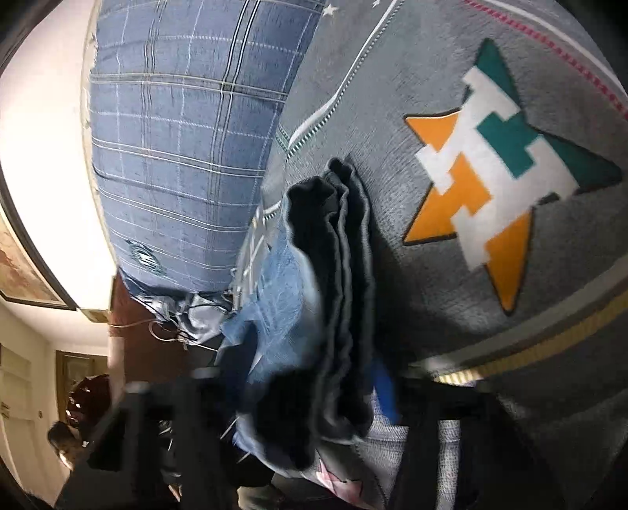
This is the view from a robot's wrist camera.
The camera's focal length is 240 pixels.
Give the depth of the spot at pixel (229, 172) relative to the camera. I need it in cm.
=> 39.6
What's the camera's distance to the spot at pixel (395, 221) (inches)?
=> 4.7
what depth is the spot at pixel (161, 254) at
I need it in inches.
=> 23.3
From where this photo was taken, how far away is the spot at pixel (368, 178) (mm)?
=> 136
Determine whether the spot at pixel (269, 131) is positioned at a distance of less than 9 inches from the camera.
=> No.
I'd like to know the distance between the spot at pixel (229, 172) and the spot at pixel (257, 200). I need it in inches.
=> 3.4
